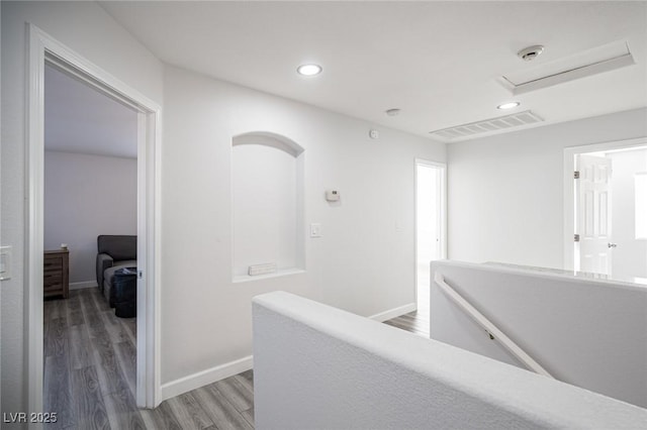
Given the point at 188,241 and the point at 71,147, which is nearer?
the point at 188,241

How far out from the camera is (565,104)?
3.10 metres

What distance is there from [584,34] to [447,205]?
3.09 metres

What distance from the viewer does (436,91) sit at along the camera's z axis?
2787 millimetres

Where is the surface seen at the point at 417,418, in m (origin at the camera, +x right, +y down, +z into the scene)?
(0.23, 0.49, 0.74)

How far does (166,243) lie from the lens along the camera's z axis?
2229 millimetres

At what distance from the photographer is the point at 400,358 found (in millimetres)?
776

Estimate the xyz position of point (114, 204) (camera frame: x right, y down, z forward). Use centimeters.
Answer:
(-414, -21, 609)

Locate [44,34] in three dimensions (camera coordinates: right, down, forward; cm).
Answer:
(-116, -75, 128)

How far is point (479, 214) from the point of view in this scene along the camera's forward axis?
4445 mm

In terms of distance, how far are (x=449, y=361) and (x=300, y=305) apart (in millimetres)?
602

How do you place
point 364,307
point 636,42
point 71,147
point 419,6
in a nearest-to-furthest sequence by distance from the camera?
1. point 419,6
2. point 636,42
3. point 364,307
4. point 71,147

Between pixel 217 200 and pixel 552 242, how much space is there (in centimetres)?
392

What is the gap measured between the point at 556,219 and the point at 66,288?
23.6ft

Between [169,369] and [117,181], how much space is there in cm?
521

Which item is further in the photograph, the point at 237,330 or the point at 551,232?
the point at 551,232

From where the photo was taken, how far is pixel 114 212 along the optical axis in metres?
6.08

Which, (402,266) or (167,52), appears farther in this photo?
(402,266)

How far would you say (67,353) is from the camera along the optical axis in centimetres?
293

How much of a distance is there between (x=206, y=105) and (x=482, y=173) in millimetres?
3779

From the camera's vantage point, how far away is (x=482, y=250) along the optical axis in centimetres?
442

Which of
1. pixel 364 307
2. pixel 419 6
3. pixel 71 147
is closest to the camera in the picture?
pixel 419 6

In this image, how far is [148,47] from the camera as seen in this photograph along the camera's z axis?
203cm
